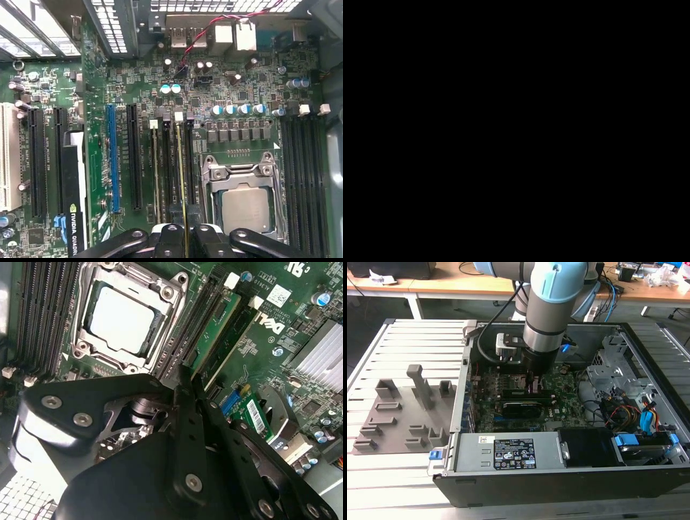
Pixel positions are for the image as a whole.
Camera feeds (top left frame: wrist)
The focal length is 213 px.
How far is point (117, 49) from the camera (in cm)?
17.2
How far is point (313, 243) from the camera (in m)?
0.20
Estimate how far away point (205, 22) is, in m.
0.17
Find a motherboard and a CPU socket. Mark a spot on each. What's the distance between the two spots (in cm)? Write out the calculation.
Motherboard: at (128, 91), depth ≈ 19.1 cm
CPU socket: at (243, 201), depth ≈ 19.0 cm
Gap across the image ≈ 14.3 cm
Depth gap = 19.1 - 19.0 = 0.1 cm
Straight-line distance = √(gap across the image² + depth gap²) = √(14.3² + 0.1²) = 14.3 cm
